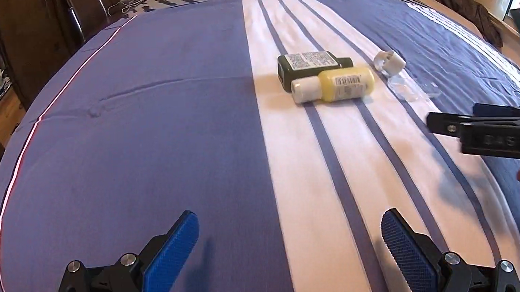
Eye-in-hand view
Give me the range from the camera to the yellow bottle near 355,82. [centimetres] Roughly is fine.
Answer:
That's 20 centimetres.
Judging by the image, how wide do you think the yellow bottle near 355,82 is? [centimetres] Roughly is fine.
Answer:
About 3 centimetres, judging by the image.
